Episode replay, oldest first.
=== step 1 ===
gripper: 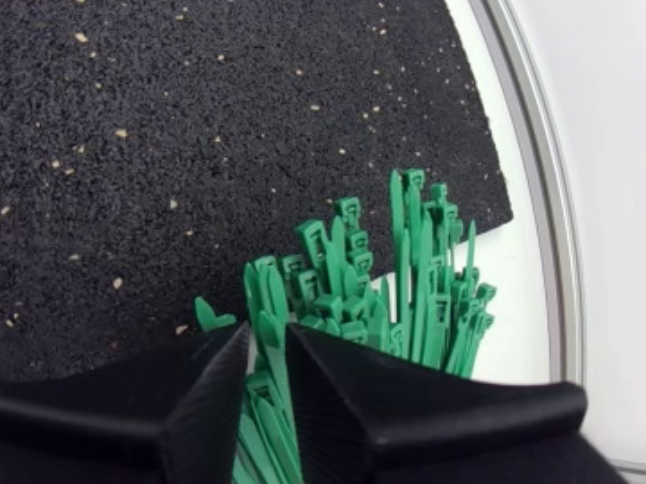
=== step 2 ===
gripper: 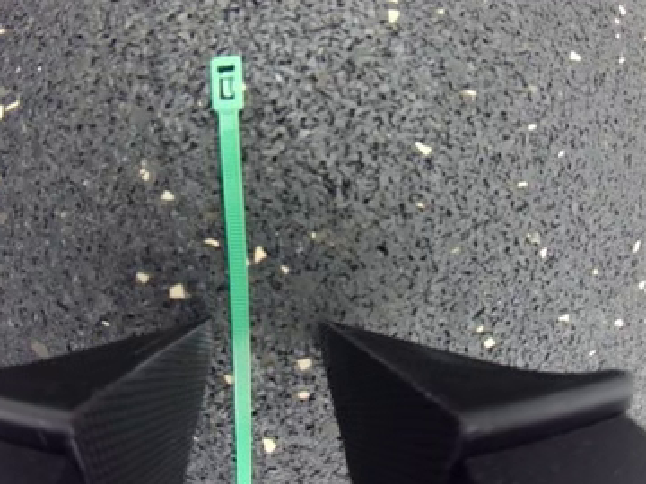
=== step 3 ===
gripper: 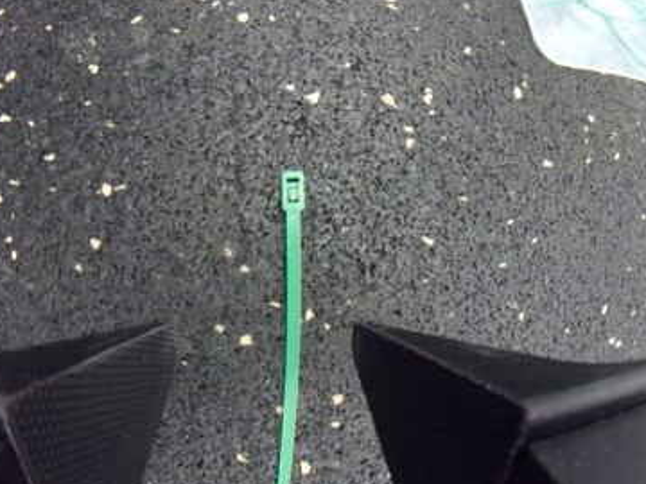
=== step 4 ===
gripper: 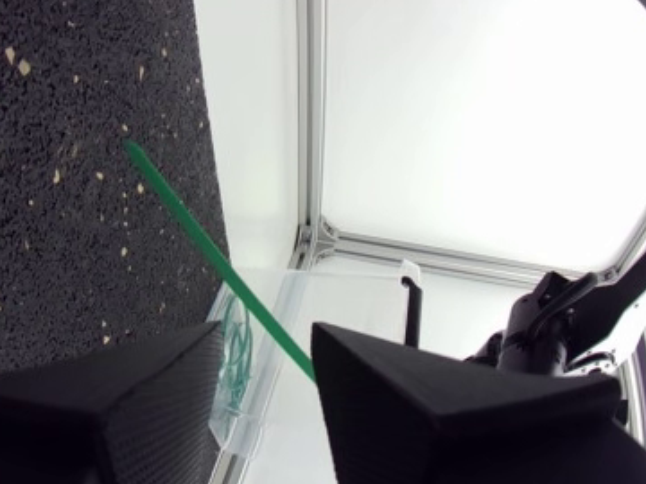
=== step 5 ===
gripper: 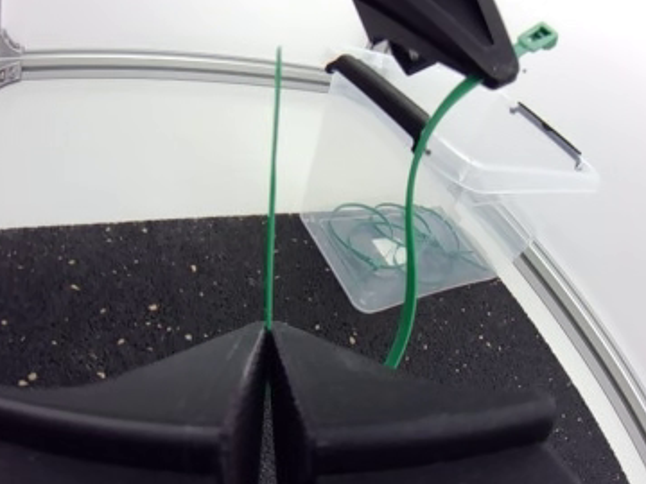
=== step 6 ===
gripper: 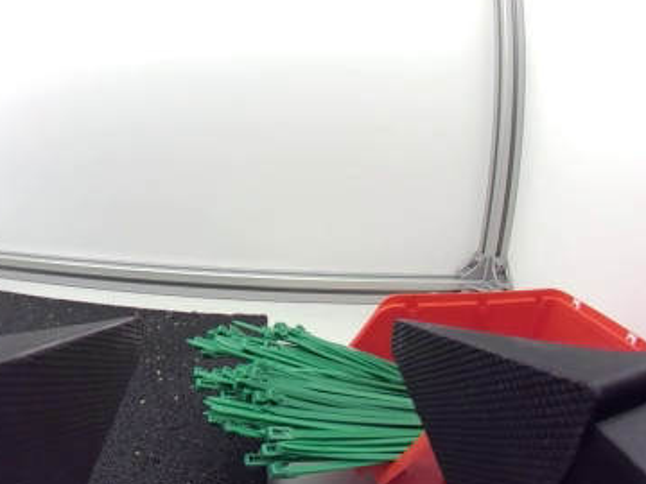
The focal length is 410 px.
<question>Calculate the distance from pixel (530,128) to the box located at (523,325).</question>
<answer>about 35.6 centimeters</answer>
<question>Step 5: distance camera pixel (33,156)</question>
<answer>about 35.7 centimeters</answer>
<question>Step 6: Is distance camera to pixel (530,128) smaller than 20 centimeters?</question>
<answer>no</answer>
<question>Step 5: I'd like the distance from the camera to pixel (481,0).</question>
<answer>about 10.3 centimeters</answer>
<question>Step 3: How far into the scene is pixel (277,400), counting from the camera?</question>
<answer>about 14.8 centimeters</answer>
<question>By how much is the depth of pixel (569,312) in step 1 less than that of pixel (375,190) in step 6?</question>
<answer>22.5 centimeters</answer>
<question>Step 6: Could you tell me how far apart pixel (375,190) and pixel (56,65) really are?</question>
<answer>about 55.6 centimeters</answer>
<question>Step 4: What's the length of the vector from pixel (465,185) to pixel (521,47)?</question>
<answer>about 28.5 centimeters</answer>
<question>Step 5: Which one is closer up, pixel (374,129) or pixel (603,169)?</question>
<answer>pixel (374,129)</answer>
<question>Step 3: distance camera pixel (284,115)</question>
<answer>about 15.6 centimeters</answer>
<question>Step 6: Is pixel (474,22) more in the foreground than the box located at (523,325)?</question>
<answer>no</answer>
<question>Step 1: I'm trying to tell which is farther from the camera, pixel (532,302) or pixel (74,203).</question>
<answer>pixel (532,302)</answer>
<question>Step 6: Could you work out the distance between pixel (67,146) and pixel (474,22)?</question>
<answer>about 69.6 centimeters</answer>
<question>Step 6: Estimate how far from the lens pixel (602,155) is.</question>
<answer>about 40.8 centimeters</answer>
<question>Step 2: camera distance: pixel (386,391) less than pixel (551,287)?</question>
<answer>yes</answer>
